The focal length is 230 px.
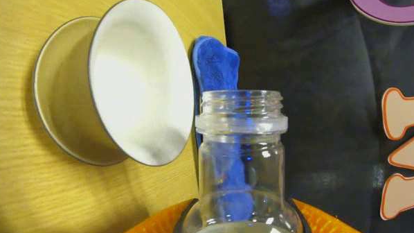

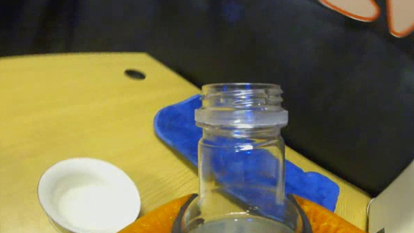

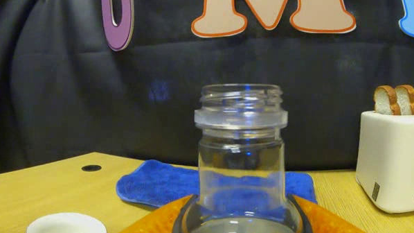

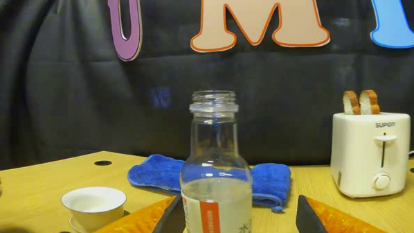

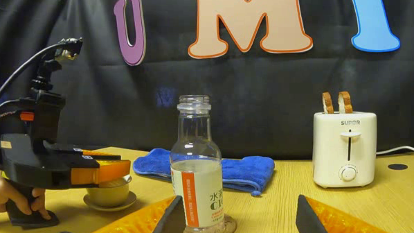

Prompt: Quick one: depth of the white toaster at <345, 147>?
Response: 35.1 centimetres

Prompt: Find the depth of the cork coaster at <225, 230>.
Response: 27.7 centimetres

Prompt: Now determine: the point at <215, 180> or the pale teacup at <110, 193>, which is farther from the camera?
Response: the pale teacup at <110, 193>

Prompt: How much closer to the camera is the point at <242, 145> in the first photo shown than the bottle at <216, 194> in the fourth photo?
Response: 7.6 centimetres

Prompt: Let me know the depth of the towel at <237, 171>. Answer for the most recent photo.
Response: 46.7 centimetres

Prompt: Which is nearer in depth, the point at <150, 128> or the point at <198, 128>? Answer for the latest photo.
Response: the point at <198, 128>

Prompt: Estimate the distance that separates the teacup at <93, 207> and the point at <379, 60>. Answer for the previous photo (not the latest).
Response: 70.4 centimetres

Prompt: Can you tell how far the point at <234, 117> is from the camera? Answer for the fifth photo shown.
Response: 65.8 centimetres

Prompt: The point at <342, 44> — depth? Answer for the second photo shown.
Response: 34.0 centimetres

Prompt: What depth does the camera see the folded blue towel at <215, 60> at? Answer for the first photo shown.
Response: 38.4 centimetres

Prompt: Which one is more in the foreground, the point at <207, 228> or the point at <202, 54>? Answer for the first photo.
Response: the point at <207, 228>

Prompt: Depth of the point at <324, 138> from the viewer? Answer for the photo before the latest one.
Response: 51.9 centimetres

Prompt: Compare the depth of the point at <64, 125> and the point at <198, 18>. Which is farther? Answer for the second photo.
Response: the point at <198, 18>

